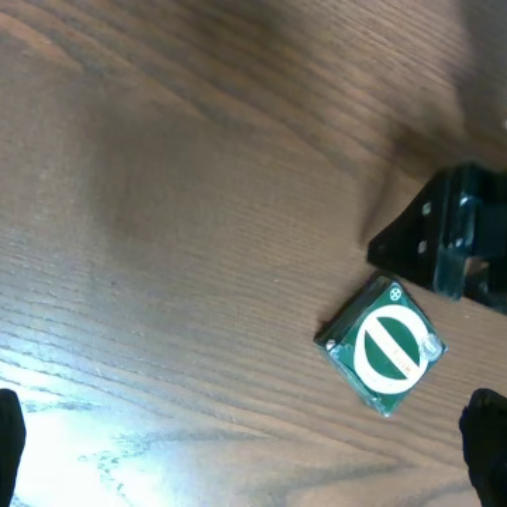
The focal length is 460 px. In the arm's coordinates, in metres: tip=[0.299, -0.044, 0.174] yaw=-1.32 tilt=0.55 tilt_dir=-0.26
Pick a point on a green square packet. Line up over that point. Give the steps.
Green square packet: at (380, 344)
Where the gripper would land: (146, 317)
Offset right in the image ≈ 0.143 m
Offset up in the image ≈ -0.018 m
Image right, in the arm's axes = (cos(yaw), sin(yaw)) = (cos(-1.32), sin(-1.32)) = (0.248, -0.969)
Image up, in the arm's axes = (-sin(yaw), cos(yaw)) = (0.969, 0.248)
Move = offset right × image right + offset up × image up = 0.143 × (0.248, -0.969) + (-0.018) × (0.969, 0.248) = (0.018, -0.143) m
New position = tip + move = (0.299, -0.044) + (0.018, -0.143) = (0.317, -0.187) m
Length of the move = √(0.018² + (-0.143)²) = 0.144 m
Lined up before moving (within 0.02 m)? 0.144 ≥ 0.02, so no
